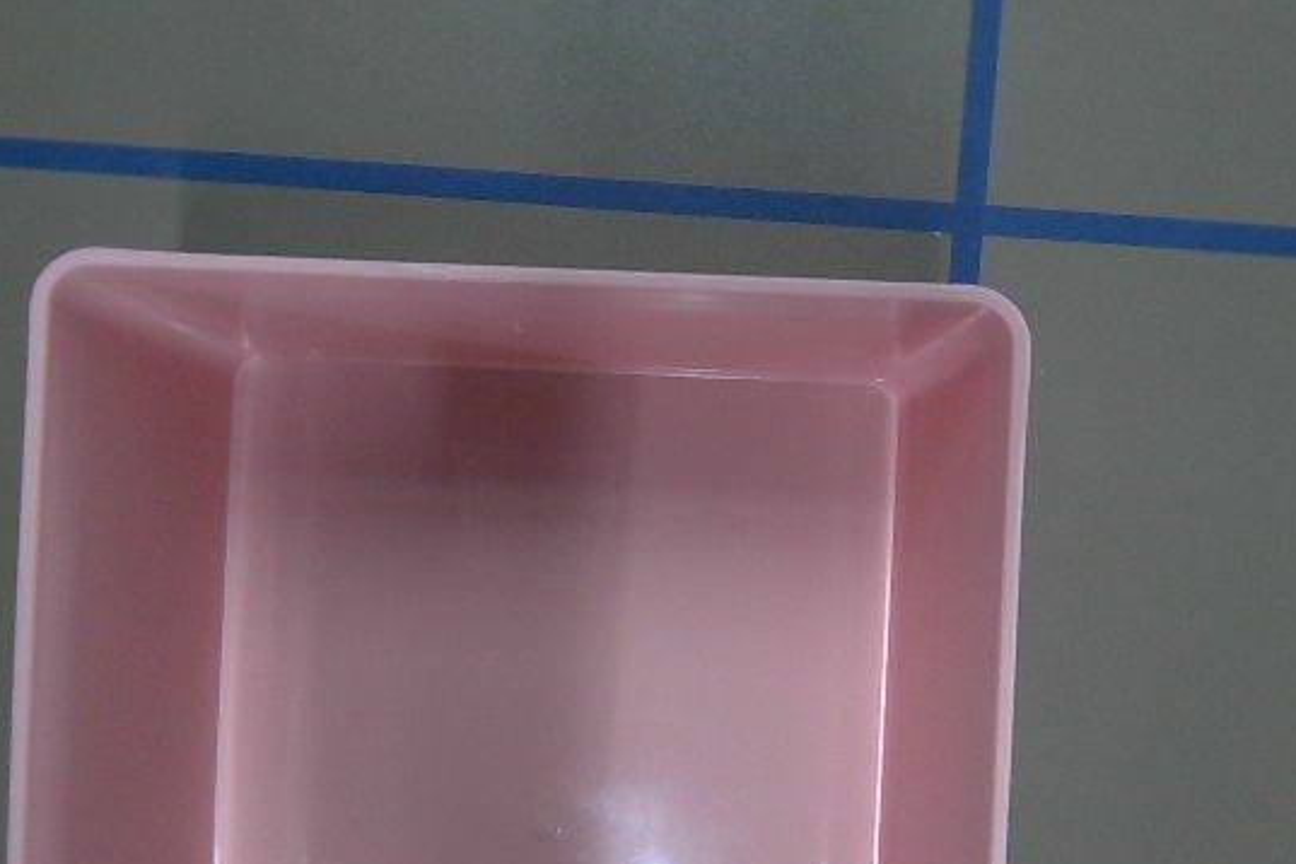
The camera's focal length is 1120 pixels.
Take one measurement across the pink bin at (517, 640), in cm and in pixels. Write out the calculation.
Real size: about 24.6 cm
Edges: (18, 679), (1006, 720)
Size in the image = sqrt((1006 - 18)^2 + (720 - 679)^2) = 989 px
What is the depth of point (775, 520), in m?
0.374
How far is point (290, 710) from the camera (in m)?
0.376
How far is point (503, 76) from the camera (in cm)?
37.5
